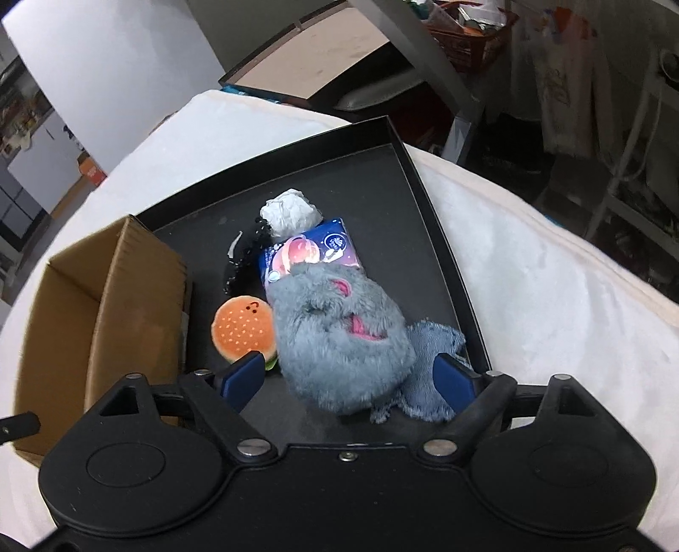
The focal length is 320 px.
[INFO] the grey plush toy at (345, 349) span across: 6.4 centimetres
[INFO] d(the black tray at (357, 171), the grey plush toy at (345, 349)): 18.6 centimetres
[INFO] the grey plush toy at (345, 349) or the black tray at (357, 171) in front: The grey plush toy
